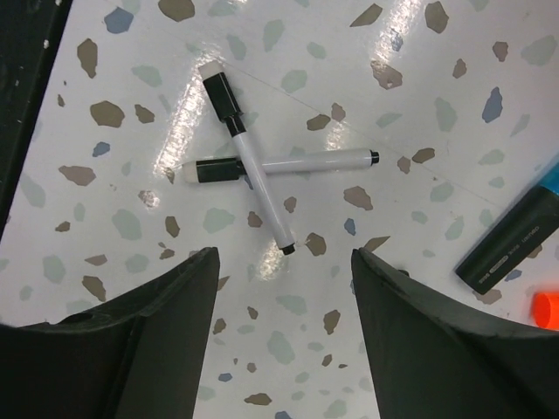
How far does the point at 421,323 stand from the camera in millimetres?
75

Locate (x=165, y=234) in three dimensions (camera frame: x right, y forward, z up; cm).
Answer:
(-7.6, 21.5, -1.2)

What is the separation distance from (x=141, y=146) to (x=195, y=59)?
58mm

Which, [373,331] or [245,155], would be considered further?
[245,155]

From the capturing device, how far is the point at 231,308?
0.230m

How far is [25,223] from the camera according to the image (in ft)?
0.689

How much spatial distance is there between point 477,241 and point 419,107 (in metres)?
0.095

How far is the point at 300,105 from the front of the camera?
0.644 feet

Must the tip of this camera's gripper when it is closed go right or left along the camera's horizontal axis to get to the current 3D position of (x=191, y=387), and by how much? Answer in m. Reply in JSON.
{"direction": "left", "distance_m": 0.030}

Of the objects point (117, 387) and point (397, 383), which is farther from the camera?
point (397, 383)

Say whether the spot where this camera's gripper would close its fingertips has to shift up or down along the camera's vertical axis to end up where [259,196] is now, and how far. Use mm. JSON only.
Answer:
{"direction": "up", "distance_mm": 28}

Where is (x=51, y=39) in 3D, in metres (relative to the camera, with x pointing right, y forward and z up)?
(-0.126, 0.182, 0.094)

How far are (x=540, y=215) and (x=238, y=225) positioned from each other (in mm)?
182

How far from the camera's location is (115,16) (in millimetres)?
181

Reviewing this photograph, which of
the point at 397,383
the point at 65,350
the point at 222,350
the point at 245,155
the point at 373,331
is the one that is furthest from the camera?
the point at 222,350

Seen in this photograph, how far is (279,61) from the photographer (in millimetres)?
190

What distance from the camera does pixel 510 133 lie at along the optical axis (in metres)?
0.204

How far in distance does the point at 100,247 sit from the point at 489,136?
0.249 m

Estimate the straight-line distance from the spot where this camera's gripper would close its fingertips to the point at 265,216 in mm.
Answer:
55

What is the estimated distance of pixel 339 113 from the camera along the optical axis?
0.198m

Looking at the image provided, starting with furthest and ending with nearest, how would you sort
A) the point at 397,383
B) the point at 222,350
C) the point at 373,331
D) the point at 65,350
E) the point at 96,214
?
the point at 222,350 > the point at 96,214 > the point at 373,331 > the point at 397,383 > the point at 65,350

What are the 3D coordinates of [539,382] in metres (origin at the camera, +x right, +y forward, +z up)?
(0.033, 0.045, -0.022)

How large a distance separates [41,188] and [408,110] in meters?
0.223

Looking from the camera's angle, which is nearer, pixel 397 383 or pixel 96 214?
pixel 397 383

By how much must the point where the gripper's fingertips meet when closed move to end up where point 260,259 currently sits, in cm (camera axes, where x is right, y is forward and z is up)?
(-1.5, 7.2, -1.1)

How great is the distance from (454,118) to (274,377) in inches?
8.24

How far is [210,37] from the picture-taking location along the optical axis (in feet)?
0.608
